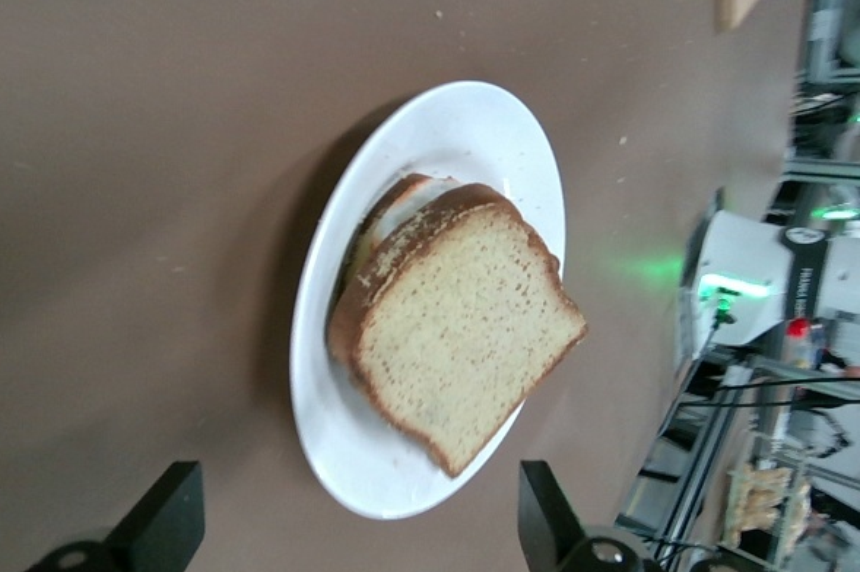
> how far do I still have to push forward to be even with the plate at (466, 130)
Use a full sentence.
The fingertips would draw even with the plate at (466, 130) after a forward move of 12.3 cm.
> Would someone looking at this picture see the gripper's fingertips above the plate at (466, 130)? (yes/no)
No.
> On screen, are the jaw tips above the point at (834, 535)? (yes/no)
Yes.
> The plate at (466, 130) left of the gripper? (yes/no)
No.
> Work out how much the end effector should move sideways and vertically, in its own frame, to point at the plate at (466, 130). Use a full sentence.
The sideways and vertical offset from the gripper's axis to the plate at (466, 130) is 4.4 cm right and 11.6 cm up.
